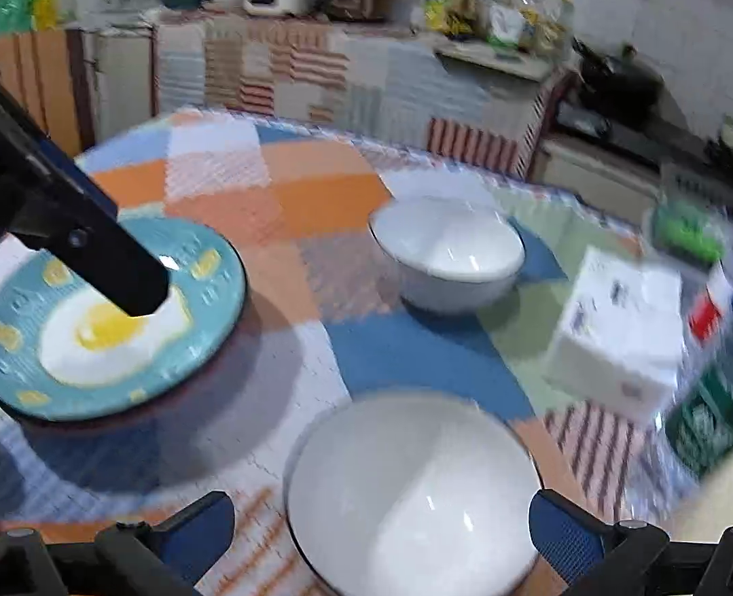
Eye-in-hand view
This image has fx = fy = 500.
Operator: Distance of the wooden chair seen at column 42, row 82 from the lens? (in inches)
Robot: 26.2 in or so.
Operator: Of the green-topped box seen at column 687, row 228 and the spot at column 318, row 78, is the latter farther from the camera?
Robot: Yes
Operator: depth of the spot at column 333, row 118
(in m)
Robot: Estimated at 1.459 m.
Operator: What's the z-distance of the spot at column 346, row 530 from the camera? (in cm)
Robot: Estimated at 23.2 cm.
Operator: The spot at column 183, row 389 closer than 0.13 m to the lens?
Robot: No
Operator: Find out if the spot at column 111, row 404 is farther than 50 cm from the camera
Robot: No
